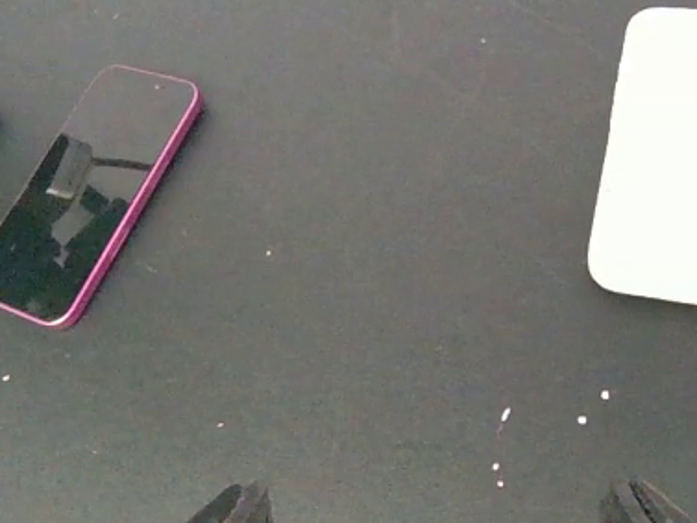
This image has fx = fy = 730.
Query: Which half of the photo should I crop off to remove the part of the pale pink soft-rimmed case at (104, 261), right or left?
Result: left
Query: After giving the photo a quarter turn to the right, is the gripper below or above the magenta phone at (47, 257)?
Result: below
